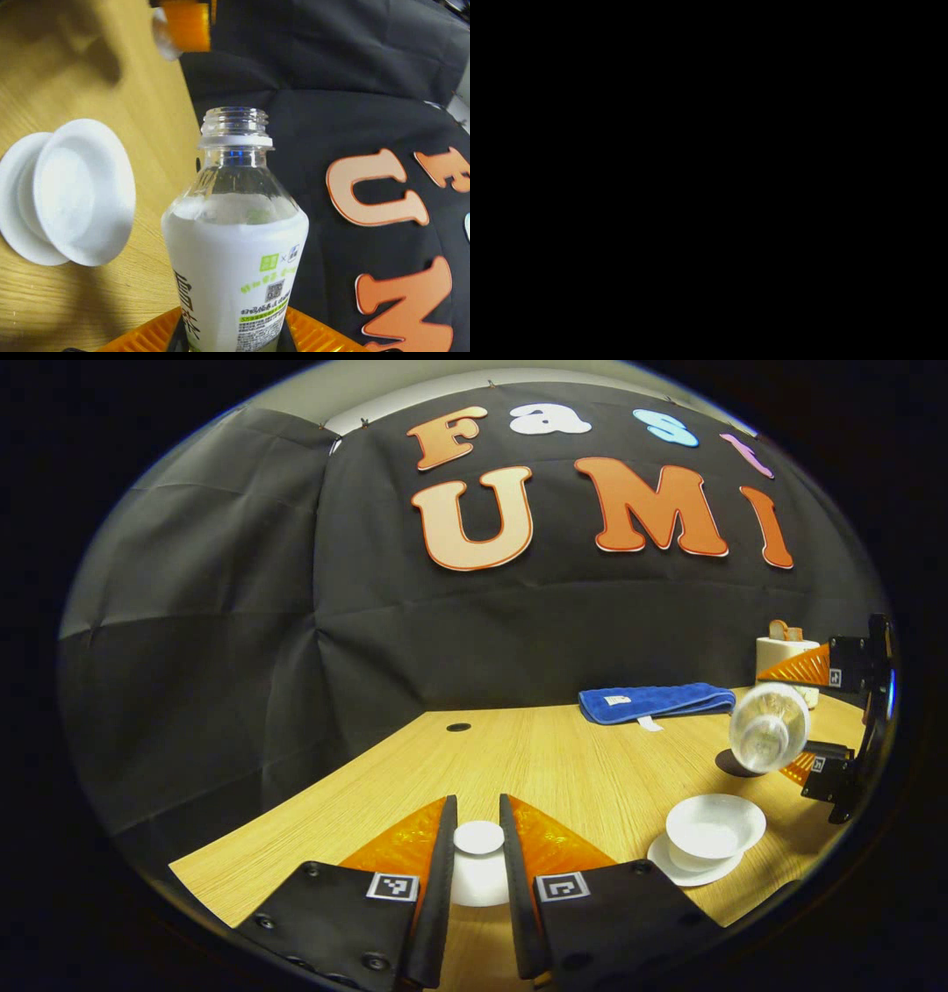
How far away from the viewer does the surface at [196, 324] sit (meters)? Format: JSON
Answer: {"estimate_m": 0.082}
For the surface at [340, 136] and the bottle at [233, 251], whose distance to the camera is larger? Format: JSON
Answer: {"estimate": "surface at [340, 136]"}
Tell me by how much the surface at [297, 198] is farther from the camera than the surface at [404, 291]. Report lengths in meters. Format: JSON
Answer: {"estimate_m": 0.243}
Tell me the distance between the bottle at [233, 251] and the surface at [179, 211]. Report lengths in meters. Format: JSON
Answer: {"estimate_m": 0.025}
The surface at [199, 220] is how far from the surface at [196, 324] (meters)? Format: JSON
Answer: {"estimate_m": 0.057}
